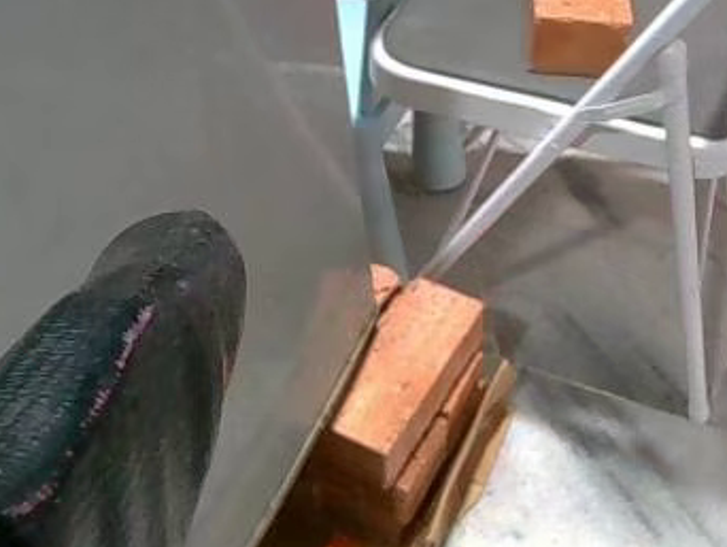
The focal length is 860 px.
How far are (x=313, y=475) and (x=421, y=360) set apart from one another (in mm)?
150

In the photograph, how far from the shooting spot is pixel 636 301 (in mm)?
1057

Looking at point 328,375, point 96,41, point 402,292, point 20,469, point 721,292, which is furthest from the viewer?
point 721,292

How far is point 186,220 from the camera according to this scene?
0.10 meters

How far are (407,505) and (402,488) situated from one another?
0.03m

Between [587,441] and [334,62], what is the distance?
0.53 m

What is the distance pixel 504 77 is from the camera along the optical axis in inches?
30.74

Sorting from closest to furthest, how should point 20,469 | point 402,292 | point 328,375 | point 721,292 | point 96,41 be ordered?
1. point 20,469
2. point 96,41
3. point 328,375
4. point 402,292
5. point 721,292

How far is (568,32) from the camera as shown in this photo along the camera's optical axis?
759mm

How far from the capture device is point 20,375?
0.07 metres

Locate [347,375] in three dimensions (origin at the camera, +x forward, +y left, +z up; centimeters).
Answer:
(77.4, 1.3, -8.9)

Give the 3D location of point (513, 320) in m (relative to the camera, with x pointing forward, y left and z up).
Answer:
(1.051, -0.184, -0.056)

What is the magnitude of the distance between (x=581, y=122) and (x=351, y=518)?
436 mm

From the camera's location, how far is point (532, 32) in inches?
30.22

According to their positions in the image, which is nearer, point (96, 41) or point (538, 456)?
point (96, 41)

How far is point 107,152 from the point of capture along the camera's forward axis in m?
0.41

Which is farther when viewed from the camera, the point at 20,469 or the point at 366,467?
the point at 366,467

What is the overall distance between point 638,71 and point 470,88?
158 mm

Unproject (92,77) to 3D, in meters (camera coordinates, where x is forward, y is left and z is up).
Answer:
(0.391, 0.121, 0.088)

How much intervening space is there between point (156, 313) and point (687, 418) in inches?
37.61

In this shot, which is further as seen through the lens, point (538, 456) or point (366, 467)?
point (538, 456)

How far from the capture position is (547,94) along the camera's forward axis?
0.77 metres

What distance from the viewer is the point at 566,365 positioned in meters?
1.00
